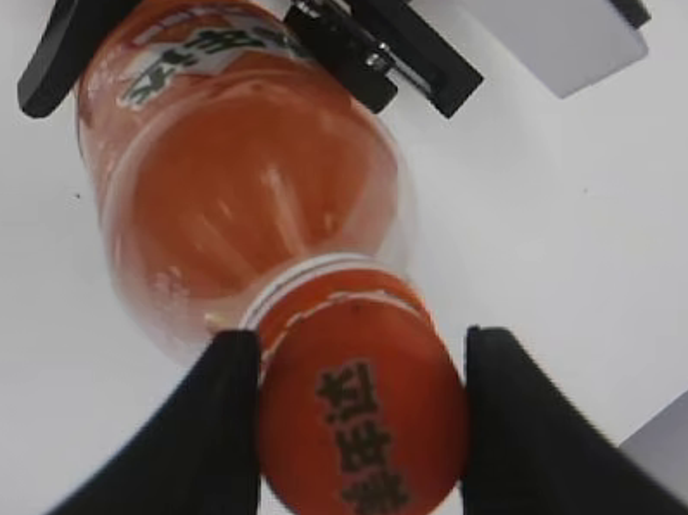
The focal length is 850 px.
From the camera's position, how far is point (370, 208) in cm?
15.2

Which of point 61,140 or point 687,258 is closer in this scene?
point 61,140

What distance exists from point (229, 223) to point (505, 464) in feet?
0.211

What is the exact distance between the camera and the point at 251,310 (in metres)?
0.129

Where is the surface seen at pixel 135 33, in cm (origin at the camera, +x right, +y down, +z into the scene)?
(-4.8, -5.1, 19.5)

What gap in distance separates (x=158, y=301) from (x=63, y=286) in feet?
0.735

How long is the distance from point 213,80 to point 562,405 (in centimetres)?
9.2

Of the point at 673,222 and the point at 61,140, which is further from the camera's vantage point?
the point at 673,222

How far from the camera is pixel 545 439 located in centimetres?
8.8

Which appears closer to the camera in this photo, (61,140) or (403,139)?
(61,140)

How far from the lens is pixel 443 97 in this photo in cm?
27.8

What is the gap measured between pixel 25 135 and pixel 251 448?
0.808 ft

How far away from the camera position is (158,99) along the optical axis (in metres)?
0.161

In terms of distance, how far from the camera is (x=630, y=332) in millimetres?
467

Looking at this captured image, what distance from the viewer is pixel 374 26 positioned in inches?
9.66

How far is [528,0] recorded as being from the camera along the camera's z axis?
0.171m

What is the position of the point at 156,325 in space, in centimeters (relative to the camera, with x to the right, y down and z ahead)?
(-3.2, 1.2, 14.8)
